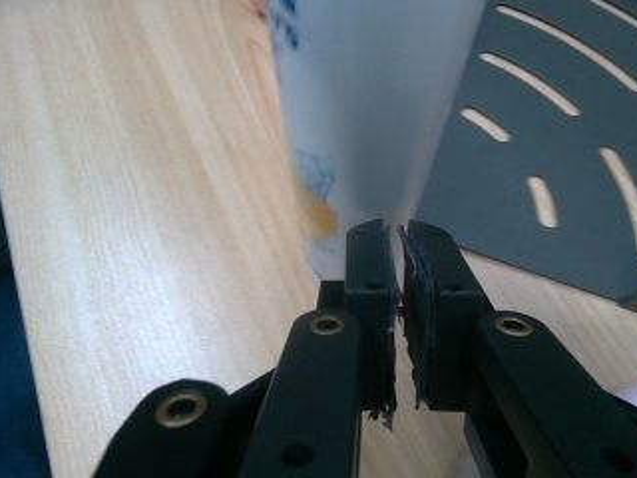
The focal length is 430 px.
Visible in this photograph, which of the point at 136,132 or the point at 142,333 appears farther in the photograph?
the point at 136,132

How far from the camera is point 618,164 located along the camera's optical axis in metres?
0.184

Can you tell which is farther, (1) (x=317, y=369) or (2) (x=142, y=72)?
(2) (x=142, y=72)

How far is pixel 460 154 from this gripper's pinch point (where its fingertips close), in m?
0.100

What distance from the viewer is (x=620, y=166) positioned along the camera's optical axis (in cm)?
18.3

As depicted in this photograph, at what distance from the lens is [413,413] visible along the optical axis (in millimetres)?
143

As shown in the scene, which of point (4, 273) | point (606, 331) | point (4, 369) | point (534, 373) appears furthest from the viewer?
point (4, 273)

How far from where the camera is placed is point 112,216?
182 mm

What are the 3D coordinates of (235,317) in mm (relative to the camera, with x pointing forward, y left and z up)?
(161, 30, -29)

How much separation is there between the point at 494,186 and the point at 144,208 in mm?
147

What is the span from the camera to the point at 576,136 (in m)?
0.191

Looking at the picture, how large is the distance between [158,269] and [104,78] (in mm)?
109

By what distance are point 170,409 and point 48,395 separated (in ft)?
0.392

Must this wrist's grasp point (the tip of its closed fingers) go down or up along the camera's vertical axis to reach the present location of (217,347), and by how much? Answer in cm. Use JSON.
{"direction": "down", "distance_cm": 3.2}

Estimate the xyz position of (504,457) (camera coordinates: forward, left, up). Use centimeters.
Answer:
(6.3, -2.8, -3.3)

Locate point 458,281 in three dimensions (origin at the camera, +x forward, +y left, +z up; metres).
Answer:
(0.077, -0.026, -0.008)

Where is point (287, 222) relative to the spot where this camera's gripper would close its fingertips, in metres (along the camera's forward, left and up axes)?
(0.066, 0.030, 0.013)

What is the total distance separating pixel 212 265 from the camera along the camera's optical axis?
17.0 cm

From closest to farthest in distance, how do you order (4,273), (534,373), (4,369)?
(534,373) → (4,369) → (4,273)

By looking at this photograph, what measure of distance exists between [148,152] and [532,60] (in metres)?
0.193

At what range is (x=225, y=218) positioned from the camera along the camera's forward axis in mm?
180

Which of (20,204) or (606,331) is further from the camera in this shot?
(20,204)

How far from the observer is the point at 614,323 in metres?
0.154

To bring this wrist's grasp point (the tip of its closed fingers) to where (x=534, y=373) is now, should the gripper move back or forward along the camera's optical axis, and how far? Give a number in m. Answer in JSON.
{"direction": "back", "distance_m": 0.053}

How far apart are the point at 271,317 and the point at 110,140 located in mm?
112

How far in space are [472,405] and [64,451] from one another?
0.135m

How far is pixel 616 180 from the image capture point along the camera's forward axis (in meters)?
0.180
